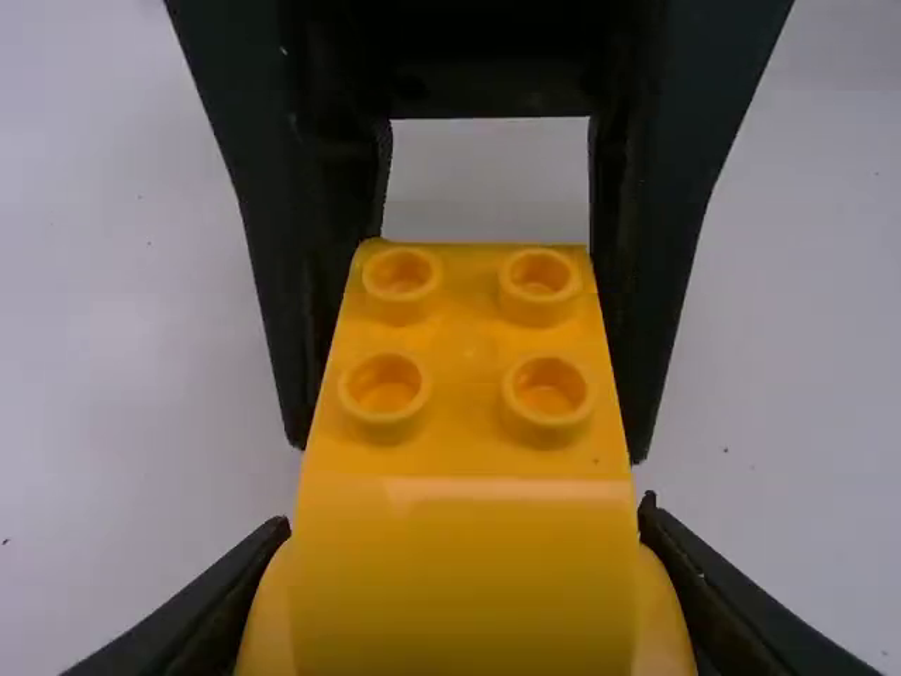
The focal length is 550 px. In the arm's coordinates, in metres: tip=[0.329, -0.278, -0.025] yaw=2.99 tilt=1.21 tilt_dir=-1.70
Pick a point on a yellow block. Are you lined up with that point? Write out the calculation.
Yellow block: at (465, 541)
Spot straight below the gripper: (465, 543)
Offset right in the image ≈ 0.002 m
Offset up in the image ≈ -0.017 m
Image right, in the arm's axes = (cos(yaw), sin(yaw)) = (cos(2.99), sin(2.99)) = (-0.989, 0.151)
Image up, in the arm's axes = (-sin(yaw), cos(yaw)) = (-0.151, -0.989)
Move = offset right × image right + offset up × image up = 0.002 × (-0.989, 0.151) + (-0.017) × (-0.151, -0.989) = (0.001, 0.017) m
Goal = tip + move = (0.329, -0.278) + (0.001, 0.017) = (0.330, -0.261) m
Length of the move = √(0.001² + 0.017²) = 0.017 m
Lined up (within 0.02 m)? 0.017 < 0.02, so yes
